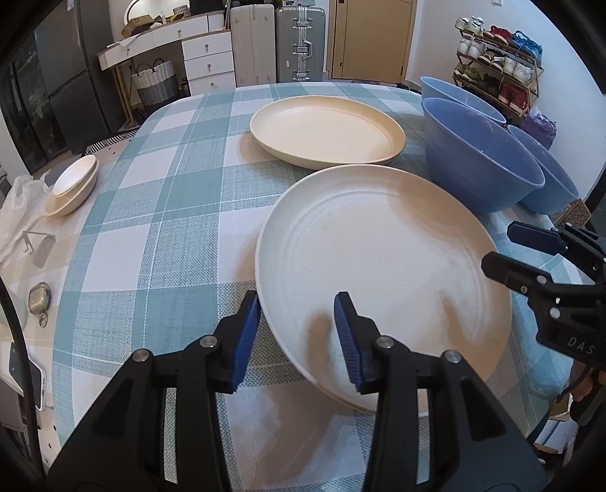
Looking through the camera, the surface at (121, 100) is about 126.2 centimeters away.
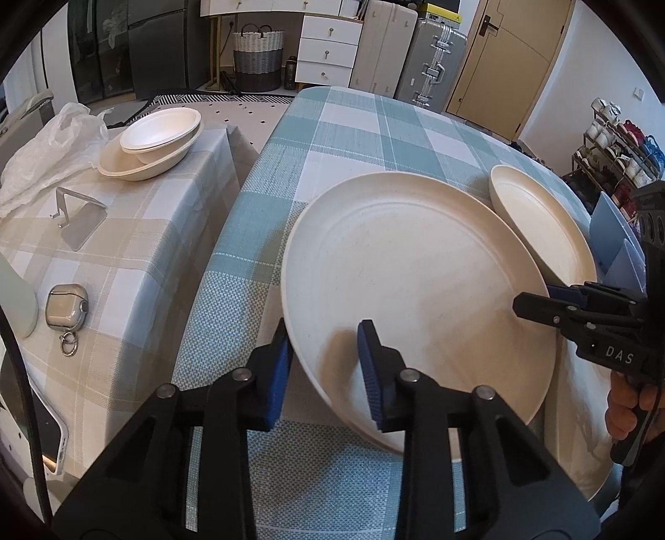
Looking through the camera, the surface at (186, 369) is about 10.6 centimeters away.
